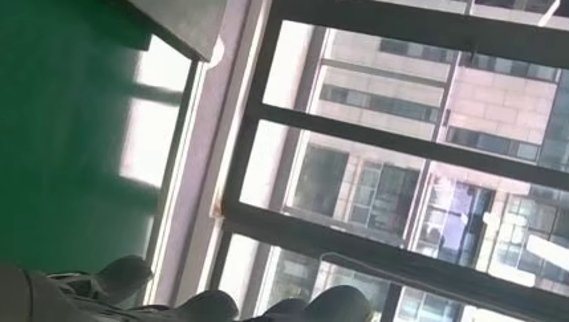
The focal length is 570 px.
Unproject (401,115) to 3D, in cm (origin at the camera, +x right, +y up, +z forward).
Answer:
(57.2, 22.7, 295.5)

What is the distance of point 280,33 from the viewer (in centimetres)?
316.2

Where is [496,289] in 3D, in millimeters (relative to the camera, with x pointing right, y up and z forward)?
(922, -567, 2644)

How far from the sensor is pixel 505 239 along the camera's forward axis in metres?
2.717

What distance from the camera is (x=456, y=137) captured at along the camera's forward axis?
2.869 metres

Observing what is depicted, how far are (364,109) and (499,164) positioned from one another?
0.687m

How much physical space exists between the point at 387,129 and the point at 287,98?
55.1 centimetres

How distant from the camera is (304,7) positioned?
309.0 cm

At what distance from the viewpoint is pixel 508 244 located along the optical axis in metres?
2.709

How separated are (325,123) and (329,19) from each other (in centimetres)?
55.4

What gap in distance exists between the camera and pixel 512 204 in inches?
107.95

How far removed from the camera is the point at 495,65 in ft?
9.479

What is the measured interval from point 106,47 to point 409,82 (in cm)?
249.4

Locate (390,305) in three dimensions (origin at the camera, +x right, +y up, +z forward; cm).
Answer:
(49.6, -69.1, 281.1)

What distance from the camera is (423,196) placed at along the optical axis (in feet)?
9.348

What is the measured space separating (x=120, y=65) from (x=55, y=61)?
0.393 feet

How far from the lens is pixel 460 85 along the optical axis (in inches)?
114.52
